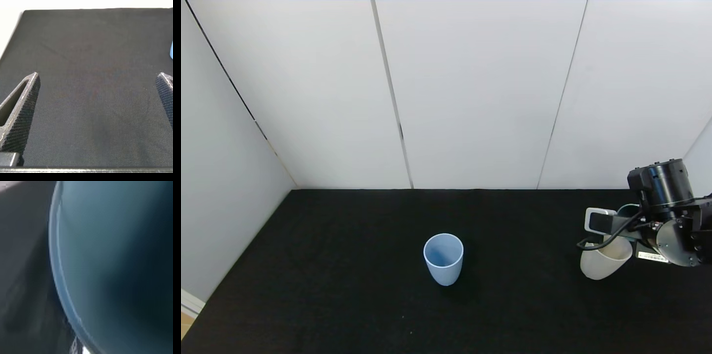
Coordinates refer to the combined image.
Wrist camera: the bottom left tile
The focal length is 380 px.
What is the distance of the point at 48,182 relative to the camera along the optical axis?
11.42 inches

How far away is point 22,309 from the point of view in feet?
0.298

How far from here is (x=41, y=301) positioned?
0.091m

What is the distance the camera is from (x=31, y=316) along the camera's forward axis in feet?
0.291

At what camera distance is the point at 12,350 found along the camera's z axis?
0.269ft
